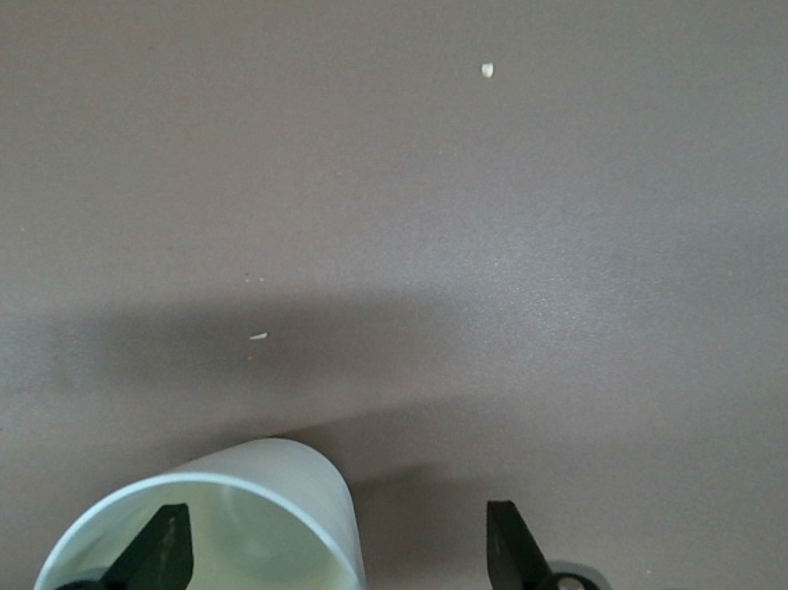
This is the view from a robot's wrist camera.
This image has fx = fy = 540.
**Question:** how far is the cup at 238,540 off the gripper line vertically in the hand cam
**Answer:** Down: 2.5 cm.

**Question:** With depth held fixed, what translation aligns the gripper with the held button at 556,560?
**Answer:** I can't find the held button in this picture.

